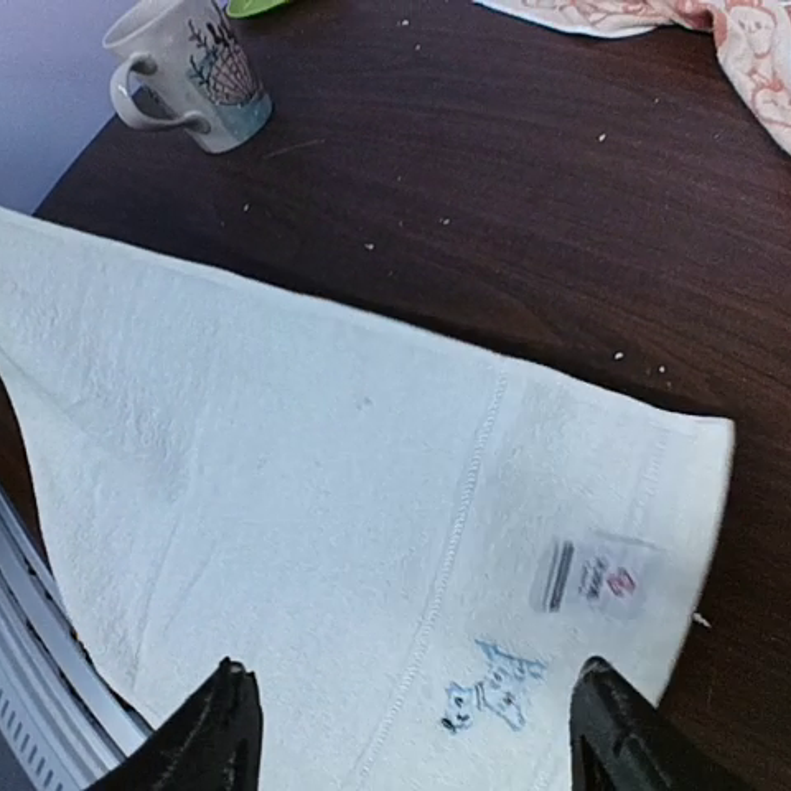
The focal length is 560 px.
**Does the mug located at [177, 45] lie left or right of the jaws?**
left

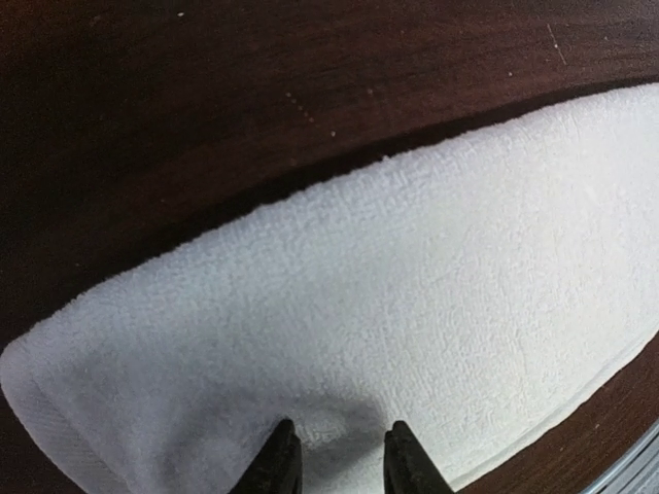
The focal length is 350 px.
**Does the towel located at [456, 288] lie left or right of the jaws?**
right

